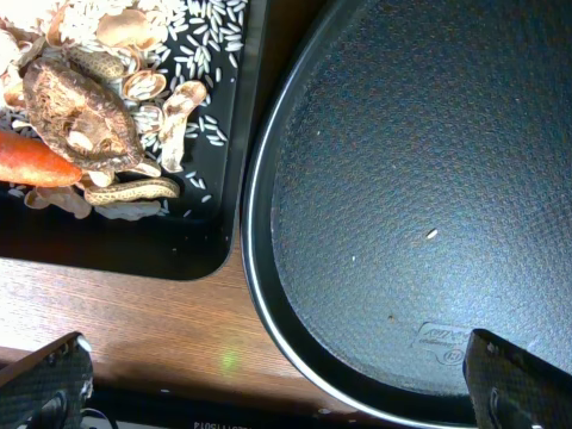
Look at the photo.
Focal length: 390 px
the small black tray @ (137, 257) distance from lens (mm): 197
farther of the spot at pixel (147, 25) and the spot at pixel (510, 355): spot at pixel (147, 25)
how much farther the spot at pixel (82, 284) is than the spot at pixel (169, 141) (mm): 51
estimated depth of the spot at pixel (145, 327) (mm): 264
the spot at pixel (406, 371) range from camera (mm): 287
the small black tray @ (137, 257) ↔ the spot at pixel (145, 327) distance (mm): 89
lens-to-spot at pixel (543, 348) distance (mm): 280
the spot at pixel (169, 141) ↔ the spot at pixel (543, 348) distance (mm): 293
